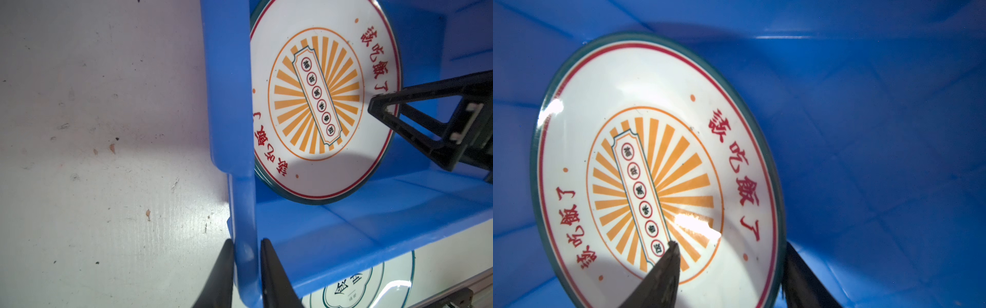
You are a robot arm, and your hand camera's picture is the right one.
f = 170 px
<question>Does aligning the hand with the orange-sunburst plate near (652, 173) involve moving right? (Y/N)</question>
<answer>N</answer>
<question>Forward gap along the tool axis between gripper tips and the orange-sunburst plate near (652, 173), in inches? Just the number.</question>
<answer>1.6</answer>
